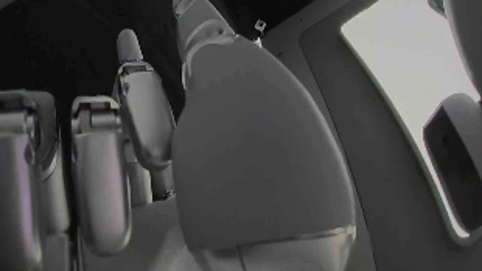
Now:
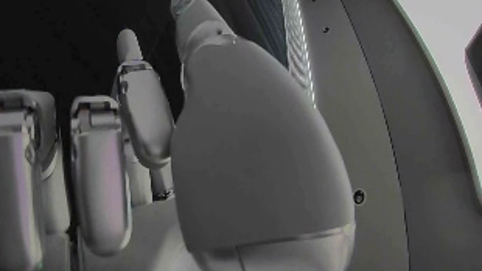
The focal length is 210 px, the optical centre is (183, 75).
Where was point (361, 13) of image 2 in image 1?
[325, 67]
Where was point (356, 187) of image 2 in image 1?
hidden
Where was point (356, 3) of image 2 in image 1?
[320, 58]
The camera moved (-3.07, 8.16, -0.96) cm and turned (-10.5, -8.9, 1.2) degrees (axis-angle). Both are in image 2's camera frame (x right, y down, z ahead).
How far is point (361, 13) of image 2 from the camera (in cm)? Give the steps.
Match in image 1: (325, 67)
Lens distortion: too large to triangulate
Depth ≈ 168.5 cm
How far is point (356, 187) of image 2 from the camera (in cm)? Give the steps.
Match in image 1: hidden, so can't triangulate
Depth ≈ 110.0 cm
